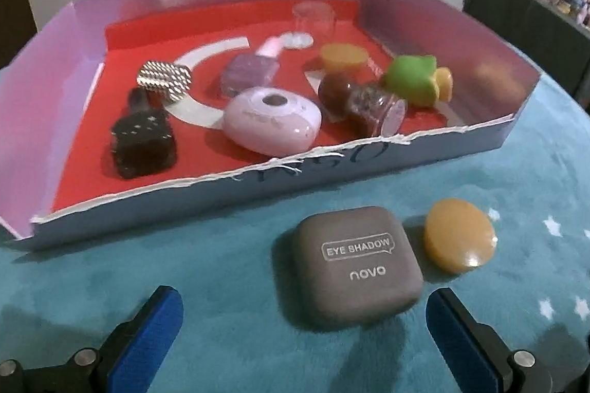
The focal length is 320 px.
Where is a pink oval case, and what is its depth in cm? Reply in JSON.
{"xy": [272, 121], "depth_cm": 15.3}
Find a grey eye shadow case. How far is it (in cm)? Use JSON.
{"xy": [349, 267], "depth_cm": 11.7}
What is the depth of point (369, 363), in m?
0.11
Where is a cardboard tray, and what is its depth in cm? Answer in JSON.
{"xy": [253, 182], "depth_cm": 12.5}
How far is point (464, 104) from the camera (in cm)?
22.4
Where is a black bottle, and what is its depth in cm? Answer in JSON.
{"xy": [143, 142], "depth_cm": 14.1}
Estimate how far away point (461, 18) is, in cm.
19.7
